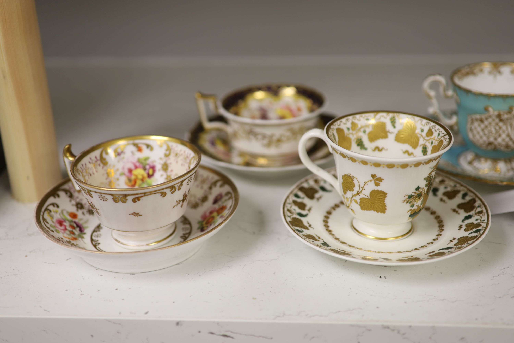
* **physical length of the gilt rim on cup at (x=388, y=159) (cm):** 8.2
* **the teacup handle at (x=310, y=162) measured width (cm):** 2.3
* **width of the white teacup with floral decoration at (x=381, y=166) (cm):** 8.7
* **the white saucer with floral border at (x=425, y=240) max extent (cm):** 14.3
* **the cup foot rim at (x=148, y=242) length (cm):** 4.1
